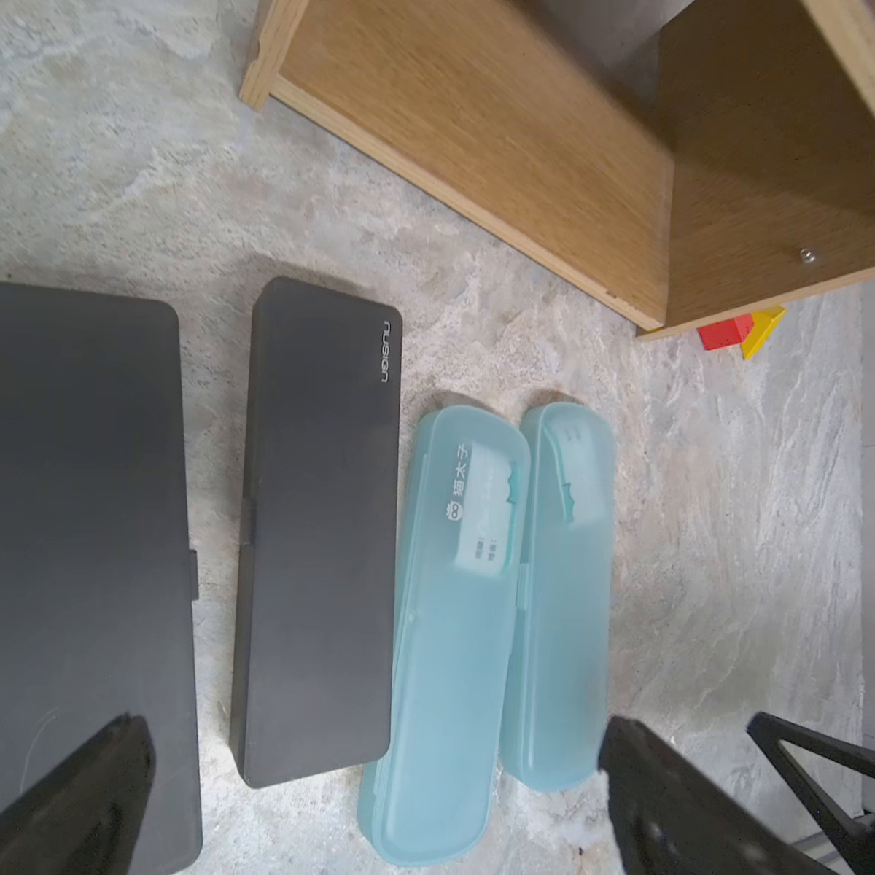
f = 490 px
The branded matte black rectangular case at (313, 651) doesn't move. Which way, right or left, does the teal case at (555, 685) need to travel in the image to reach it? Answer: Left
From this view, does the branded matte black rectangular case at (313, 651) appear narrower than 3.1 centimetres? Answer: No
